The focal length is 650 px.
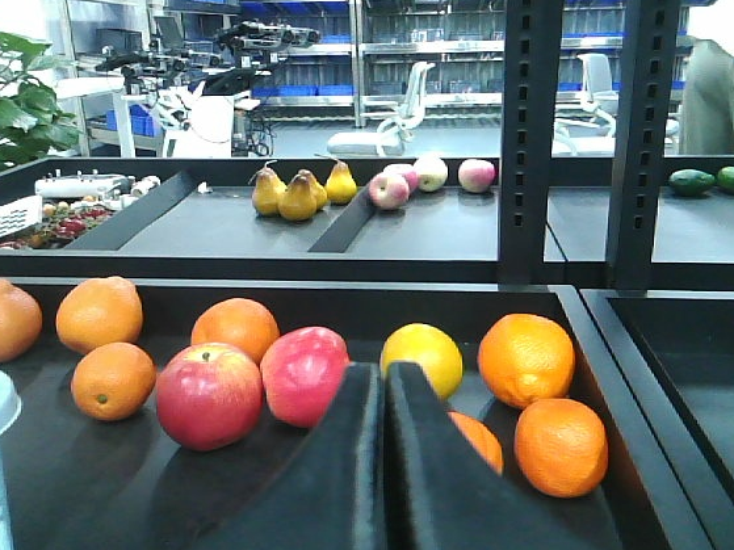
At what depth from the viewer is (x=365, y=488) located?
0.258 feet

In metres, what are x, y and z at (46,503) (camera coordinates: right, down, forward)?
(-0.257, 0.184, 0.544)

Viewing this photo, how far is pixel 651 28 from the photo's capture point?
2.177 ft

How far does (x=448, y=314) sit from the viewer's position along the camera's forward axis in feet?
2.56

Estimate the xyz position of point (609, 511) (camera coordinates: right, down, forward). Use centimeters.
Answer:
(18.8, 18.2, 51.2)

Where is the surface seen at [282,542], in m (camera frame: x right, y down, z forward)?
(-0.008, 0.026, 0.066)

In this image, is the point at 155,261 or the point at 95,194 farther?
the point at 95,194

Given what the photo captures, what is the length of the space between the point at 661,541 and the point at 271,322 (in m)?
0.43

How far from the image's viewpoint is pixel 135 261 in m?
0.92

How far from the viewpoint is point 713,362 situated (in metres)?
0.73

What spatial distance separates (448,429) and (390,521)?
25mm

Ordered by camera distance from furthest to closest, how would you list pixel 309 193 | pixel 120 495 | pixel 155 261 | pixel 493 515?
pixel 309 193, pixel 155 261, pixel 120 495, pixel 493 515

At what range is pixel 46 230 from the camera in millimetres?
1180

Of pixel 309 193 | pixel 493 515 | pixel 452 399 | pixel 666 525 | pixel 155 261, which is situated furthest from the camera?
pixel 309 193

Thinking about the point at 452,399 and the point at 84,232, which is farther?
the point at 84,232

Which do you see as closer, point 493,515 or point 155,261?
point 493,515

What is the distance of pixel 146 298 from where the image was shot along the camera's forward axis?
32.06 inches

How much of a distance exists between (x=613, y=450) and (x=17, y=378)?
2.042 ft

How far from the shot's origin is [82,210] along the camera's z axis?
4.251 ft

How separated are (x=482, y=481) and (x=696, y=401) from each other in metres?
0.67

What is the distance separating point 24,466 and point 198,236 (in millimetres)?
670

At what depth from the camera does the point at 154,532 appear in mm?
510

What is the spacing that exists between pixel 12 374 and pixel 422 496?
79.4cm
